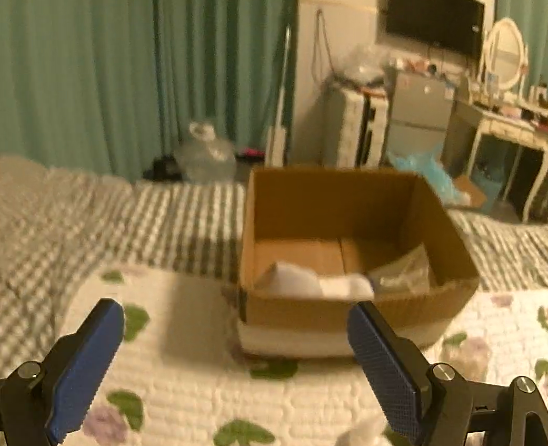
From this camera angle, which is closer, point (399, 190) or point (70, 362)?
point (70, 362)

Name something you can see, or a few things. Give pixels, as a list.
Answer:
- clear plastic bag [401, 272]
- open cardboard box [346, 309]

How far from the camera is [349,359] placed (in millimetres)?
308

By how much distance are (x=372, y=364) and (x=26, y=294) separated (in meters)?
0.385

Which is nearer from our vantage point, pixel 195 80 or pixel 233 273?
pixel 233 273

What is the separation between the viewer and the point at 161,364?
280 millimetres

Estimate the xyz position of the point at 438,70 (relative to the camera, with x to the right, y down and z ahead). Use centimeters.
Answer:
(114.8, -100.6, 183.2)

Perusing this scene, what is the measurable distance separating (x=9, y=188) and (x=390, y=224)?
0.674m

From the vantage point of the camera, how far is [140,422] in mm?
235

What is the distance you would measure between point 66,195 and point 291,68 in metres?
1.797

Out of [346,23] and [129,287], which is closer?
[129,287]

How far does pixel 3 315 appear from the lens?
0.256 meters

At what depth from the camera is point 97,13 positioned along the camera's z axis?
107.8cm

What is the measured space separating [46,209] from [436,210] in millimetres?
575

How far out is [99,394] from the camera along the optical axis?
0.814 feet

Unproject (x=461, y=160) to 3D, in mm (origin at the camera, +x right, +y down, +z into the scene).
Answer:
(1292, -414, 1925)

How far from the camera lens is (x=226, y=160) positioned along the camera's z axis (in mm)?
1610

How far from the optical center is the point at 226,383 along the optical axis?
0.278 metres
